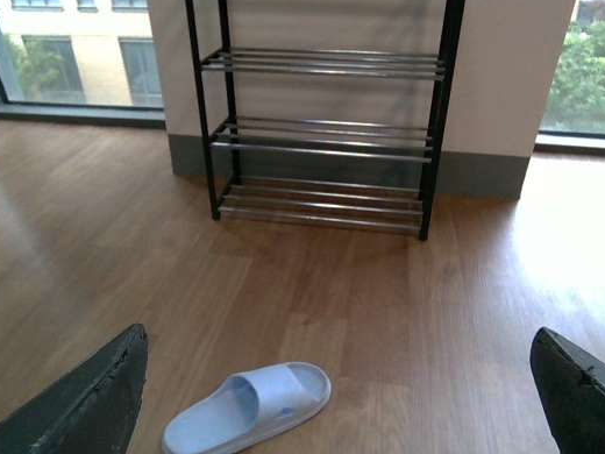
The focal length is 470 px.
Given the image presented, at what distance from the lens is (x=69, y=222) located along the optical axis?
1092 millimetres

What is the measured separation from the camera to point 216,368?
731 millimetres

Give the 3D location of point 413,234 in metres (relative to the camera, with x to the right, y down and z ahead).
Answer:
(0.255, 0.018, 1.064)

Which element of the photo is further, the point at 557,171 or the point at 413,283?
the point at 557,171

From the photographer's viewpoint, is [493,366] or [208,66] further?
[208,66]

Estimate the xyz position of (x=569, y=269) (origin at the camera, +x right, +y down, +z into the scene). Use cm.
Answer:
(54.9, 8.7, 94.6)

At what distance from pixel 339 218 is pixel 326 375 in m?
0.485

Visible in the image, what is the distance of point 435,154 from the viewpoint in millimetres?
1021

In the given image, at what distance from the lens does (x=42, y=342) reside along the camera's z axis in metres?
0.772

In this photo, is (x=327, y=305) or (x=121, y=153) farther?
(x=121, y=153)

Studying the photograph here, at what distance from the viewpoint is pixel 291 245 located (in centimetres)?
102.4

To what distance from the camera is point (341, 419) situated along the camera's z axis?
0.656 metres

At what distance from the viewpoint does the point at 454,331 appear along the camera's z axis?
795 millimetres

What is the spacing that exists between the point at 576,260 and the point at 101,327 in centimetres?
95.3

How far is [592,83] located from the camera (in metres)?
1.490

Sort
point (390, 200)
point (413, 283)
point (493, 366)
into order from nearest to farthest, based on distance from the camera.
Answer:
point (493, 366), point (413, 283), point (390, 200)

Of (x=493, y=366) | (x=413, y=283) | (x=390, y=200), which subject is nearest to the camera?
(x=493, y=366)

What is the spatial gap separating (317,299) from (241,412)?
0.912ft

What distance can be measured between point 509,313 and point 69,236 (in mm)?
936

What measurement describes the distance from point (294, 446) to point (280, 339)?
19.5 cm

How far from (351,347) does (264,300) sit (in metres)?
0.191

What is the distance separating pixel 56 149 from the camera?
146.4 centimetres

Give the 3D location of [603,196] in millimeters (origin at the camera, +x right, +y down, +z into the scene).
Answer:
(794, -81, 1216)
